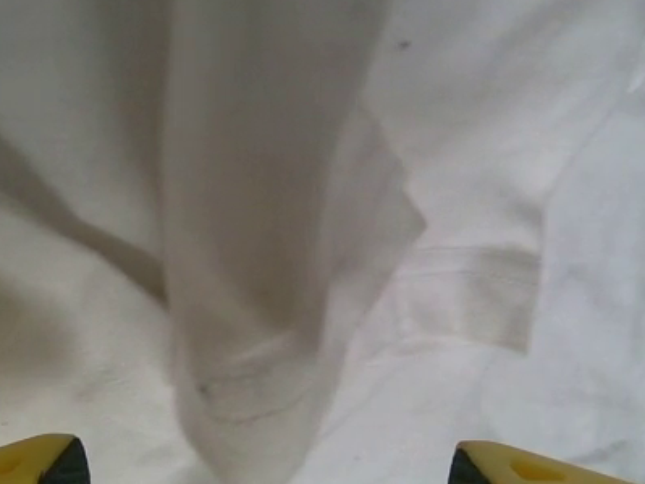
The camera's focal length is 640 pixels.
the folded sleeve located at (274, 331) depth from viewpoint (centimeters): 14
pixel (508, 70) depth (from camera) (centimeters): 14
pixel (335, 444) to the folded sleeve located at (274, 331) straight line (centimeters): 5
